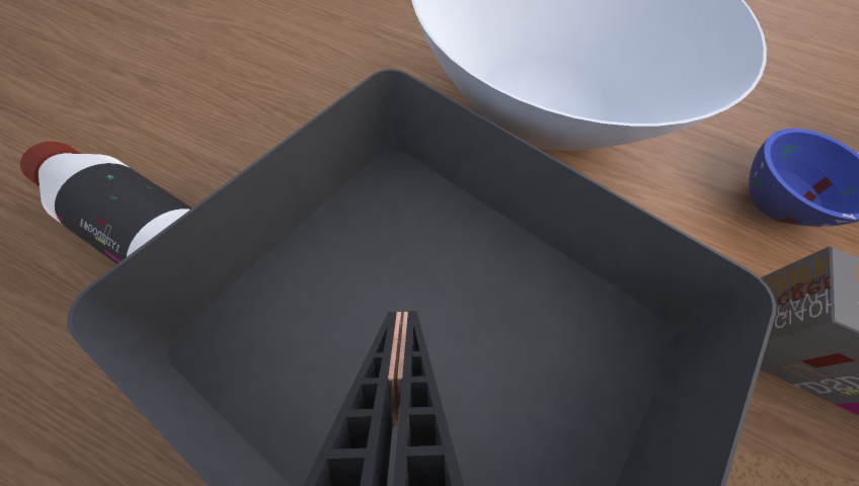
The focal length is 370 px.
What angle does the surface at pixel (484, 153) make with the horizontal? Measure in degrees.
90
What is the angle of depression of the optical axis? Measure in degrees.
62
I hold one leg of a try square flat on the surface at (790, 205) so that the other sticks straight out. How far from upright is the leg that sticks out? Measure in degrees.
75
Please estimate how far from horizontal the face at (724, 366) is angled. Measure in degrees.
90
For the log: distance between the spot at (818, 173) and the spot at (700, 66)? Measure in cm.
12.7
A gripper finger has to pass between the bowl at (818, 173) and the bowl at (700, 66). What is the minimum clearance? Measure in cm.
6.0
